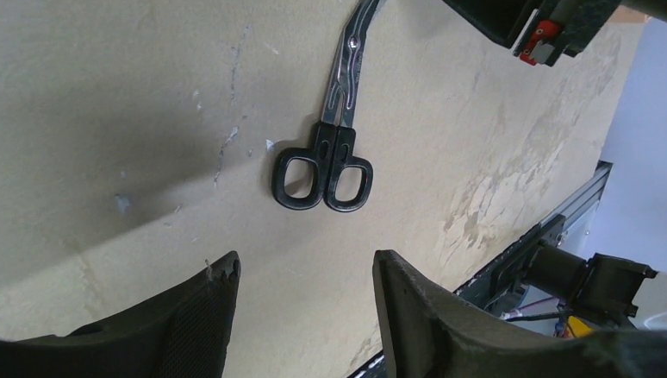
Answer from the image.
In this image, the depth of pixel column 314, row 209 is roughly 22.3cm.
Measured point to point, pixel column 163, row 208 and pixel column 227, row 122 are 4.7cm apart.
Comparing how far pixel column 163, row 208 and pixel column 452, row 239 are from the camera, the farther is pixel column 452, row 239.
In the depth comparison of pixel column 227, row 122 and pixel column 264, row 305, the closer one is pixel column 227, row 122.
